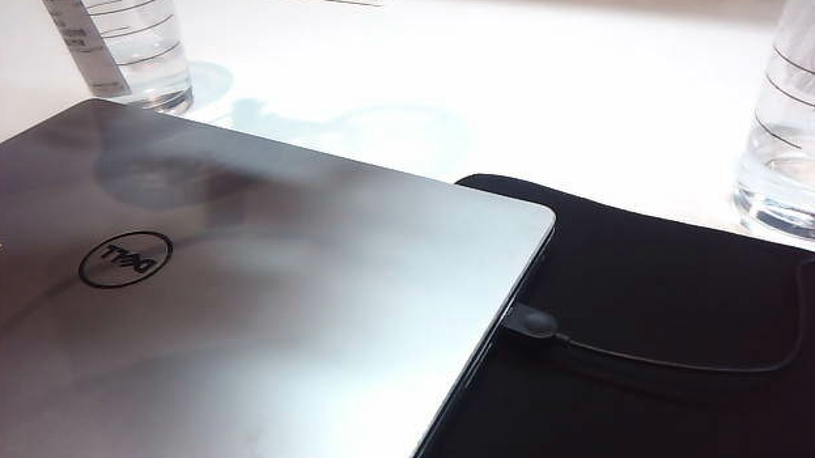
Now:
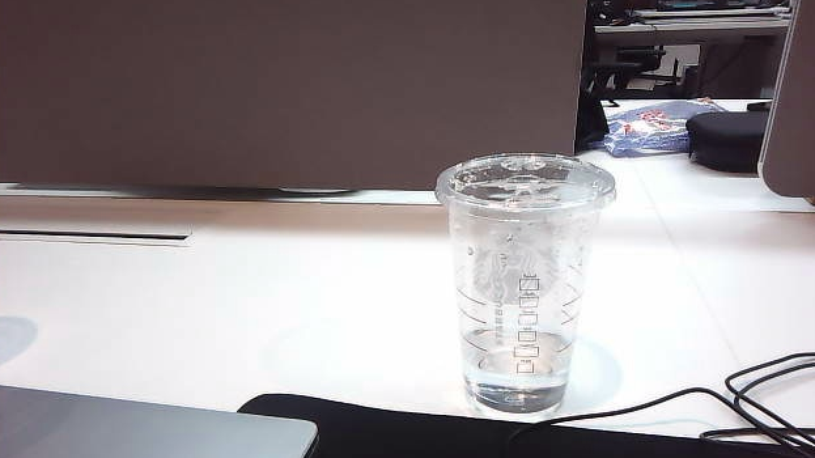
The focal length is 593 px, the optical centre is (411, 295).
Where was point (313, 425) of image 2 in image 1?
[551, 213]
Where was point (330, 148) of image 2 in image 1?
out of view
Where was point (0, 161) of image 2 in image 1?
out of view
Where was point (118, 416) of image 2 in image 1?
[326, 172]
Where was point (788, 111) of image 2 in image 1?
out of view
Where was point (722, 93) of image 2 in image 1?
out of view
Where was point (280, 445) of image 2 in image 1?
[510, 230]
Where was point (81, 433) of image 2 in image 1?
[290, 183]
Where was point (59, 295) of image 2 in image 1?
[251, 45]
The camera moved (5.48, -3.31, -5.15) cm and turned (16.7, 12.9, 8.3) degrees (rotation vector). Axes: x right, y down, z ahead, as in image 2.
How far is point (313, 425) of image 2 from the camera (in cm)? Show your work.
Same point in image 1: (551, 213)
Lens distortion: small
Corrected for the turn = (551, 213) rotated by (-16.7, -12.9, -8.3) degrees = (414, 378)
Parallax in x = 414 − 313 = 101 px
Pixels from centre = 414 − 411 = 3 px
Depth = (focal length × move right − pixels from centre × move ahead) ÷ parallax = (593 × 5.48 − 3 × (-5.15)) ÷ 101 = (3249.64 − (-15.45)) ÷ 101 = 3265.09 ÷ 101 = 32.3 cm
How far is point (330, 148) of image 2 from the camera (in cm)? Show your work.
Same point in image 1: out of view, so can't triangulate
Depth by eye ≈ 70.9 cm
